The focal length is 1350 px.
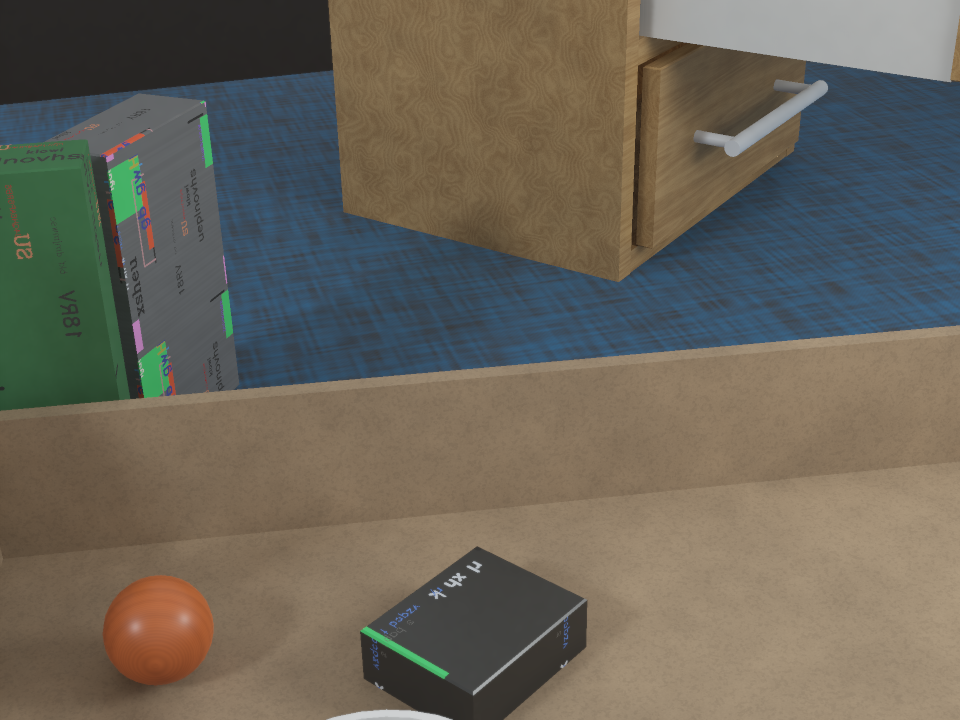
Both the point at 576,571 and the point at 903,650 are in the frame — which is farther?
the point at 576,571

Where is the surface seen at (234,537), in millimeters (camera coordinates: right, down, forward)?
(-114, 82, 627)

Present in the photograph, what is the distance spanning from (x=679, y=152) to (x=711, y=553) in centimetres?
34.1

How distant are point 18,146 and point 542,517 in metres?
0.288

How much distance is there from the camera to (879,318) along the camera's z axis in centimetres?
81.7

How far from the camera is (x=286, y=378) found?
765mm

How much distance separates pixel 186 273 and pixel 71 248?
112mm

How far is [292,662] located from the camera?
1.806 feet

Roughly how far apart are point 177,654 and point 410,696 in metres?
0.091

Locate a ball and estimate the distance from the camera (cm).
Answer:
[158,630], 51.7 cm

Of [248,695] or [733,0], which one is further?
[733,0]

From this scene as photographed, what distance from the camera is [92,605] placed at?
1.920 feet

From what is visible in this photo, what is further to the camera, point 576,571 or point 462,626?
point 576,571

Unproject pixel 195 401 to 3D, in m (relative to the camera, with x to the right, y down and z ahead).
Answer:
(-0.125, 0.018, 0.595)

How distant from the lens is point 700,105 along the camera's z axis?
877mm

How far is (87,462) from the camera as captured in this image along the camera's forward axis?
0.599 meters

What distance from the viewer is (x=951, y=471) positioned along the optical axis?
66.4cm

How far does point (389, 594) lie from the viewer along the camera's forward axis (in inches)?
23.15
